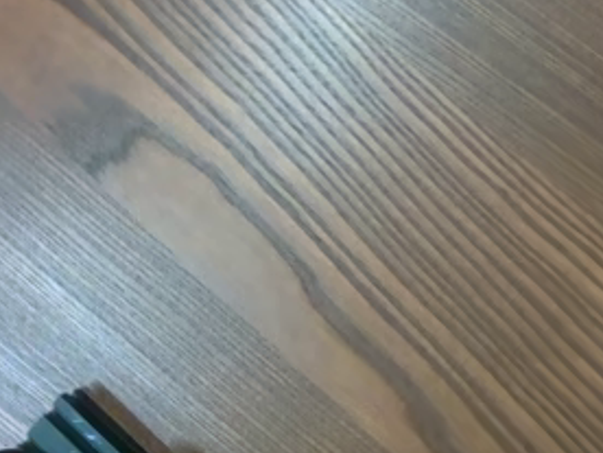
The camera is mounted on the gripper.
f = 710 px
Distance, the spot at pixel (186, 248) to the spot at pixel (121, 97)?
a: 9 cm b: 5 cm
a

Distance, the spot at pixel (424, 362) to the spot at pixel (350, 215)?
a: 17 cm b: 8 cm
b

Distance, the spot at pixel (597, 222) to the spot at pixel (62, 108)?
a: 13 cm b: 28 cm
b

For this image, is the spot at pixel (424, 362) less than 60 cm away from the camera?
a: Yes b: No
a

please estimate depth for the spot at pixel (186, 248)
a: 63 cm b: 22 cm c: 37 cm d: 107 cm
c

How much distance separates the camera from the spot at pixel (64, 351)?
a: 38 cm b: 14 cm c: 23 cm
a

Estimate the camera's range to the spot at pixel (597, 222).
a: 33 cm b: 21 cm
a

What's the camera's distance to the spot at pixel (121, 97)?
a: 4 cm b: 8 cm c: 18 cm d: 38 cm
d

